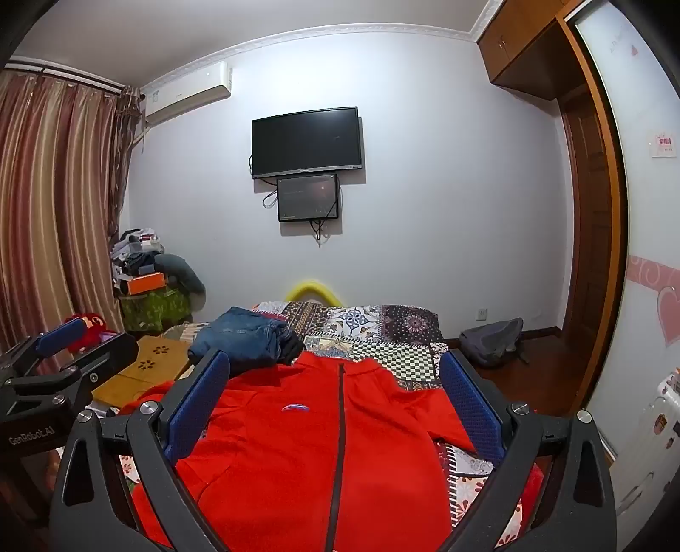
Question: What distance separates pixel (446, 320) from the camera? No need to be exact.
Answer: around 1.7 metres

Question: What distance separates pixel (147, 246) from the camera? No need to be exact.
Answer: around 1.5 metres

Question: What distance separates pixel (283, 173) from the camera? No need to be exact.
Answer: around 1.5 metres

